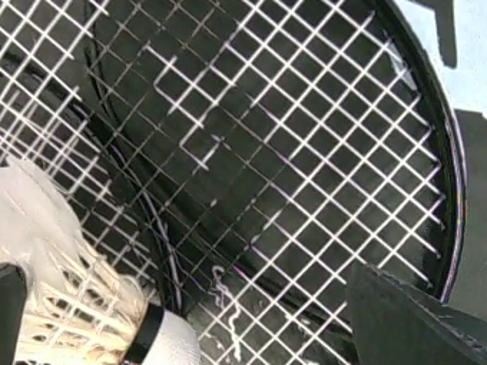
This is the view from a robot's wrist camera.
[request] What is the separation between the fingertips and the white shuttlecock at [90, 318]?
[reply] ~4 centimetres
